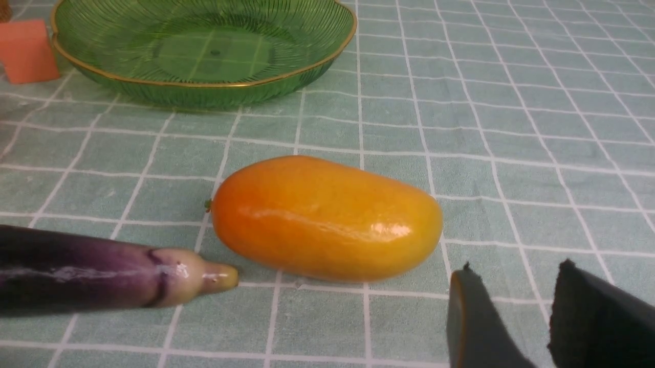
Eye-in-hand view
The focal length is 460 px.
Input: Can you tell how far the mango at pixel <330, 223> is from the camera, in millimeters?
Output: Roughly 211 millimeters.
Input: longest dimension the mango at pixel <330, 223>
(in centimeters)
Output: About 11.2 centimeters, I think.
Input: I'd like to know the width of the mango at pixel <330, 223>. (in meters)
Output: 0.059 meters or so.
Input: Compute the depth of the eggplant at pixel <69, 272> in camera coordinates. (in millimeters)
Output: I'd estimate 185 millimeters.
